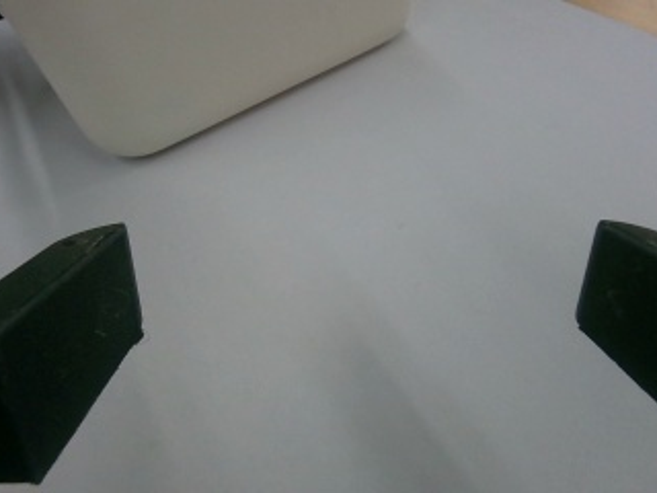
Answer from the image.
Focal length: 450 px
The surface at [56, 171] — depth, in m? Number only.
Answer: 0.271
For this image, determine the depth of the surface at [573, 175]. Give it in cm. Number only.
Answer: 23.7
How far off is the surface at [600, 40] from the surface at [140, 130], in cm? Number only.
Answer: 31.5
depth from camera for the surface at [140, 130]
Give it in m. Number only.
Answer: 0.250
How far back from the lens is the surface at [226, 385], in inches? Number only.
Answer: 7.1
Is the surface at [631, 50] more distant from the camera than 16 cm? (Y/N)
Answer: Y.
